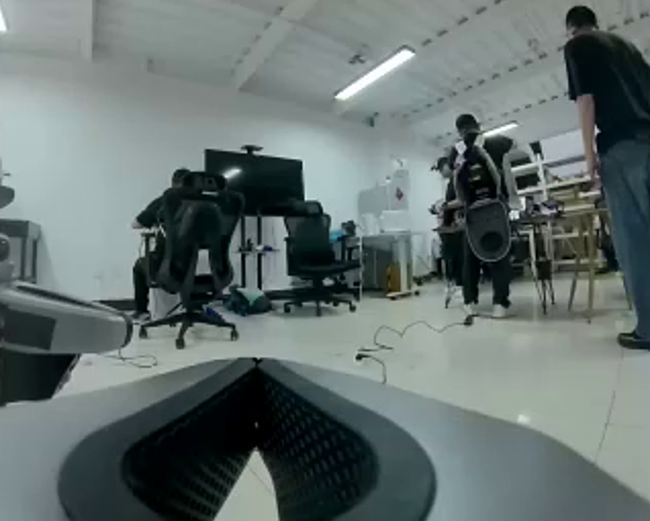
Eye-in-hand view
distance between the spot at pixel (254, 191) and the spot at pixel (88, 213) (m):
1.74
spatial distance the spot at pixel (107, 50) to the spot at pixel (35, 52) (m):
0.81
deeper of the spot at pixel (254, 191) and the spot at pixel (344, 144):
spot at pixel (344, 144)
Euclidean the spot at pixel (150, 293)–the spot at pixel (344, 144) (m):
3.54
the spot at pixel (107, 50) depth (m):
2.30
the spot at pixel (103, 39) depth (from camera) (m):
2.14
distance from camera to the spot at pixel (35, 52) (m):
1.87
